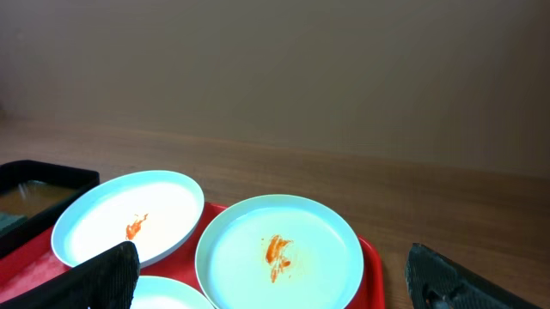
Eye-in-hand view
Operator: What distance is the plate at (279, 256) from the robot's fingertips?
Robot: About 0.244 metres
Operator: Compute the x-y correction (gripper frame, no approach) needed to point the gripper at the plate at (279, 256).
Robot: Right by 0.007 metres, down by 0.172 metres
